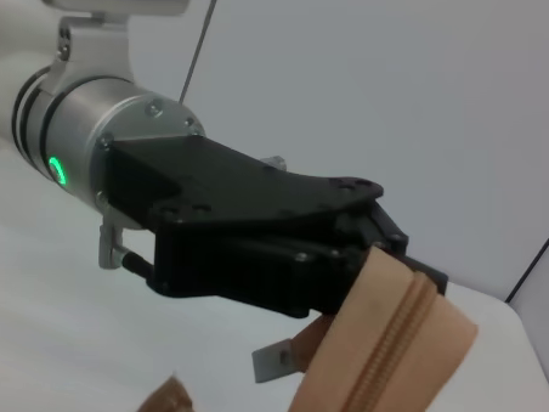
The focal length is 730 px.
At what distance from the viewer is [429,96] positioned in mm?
683

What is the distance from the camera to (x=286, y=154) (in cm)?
72.0

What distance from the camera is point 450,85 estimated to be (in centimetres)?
67.7

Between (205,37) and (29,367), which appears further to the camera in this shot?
(205,37)

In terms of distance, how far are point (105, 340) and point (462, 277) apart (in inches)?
16.19

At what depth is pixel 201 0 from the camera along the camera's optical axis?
64.9cm

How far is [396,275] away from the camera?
0.179m

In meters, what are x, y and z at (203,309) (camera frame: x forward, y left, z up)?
(0.590, 0.057, -0.083)

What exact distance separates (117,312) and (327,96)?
284 millimetres

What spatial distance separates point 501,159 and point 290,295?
21.66 inches

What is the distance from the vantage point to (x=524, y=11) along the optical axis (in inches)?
25.23

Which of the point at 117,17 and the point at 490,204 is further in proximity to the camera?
the point at 490,204

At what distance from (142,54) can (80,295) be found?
0.245m

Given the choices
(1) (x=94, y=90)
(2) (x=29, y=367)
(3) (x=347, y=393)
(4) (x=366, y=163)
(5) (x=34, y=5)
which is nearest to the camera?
(3) (x=347, y=393)

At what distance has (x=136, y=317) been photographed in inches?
21.74

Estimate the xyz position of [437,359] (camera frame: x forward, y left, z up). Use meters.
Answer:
(0.174, -0.038, -0.036)

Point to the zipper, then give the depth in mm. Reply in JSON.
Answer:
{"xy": [384, 360], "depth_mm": 173}

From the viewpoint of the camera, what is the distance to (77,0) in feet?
0.939
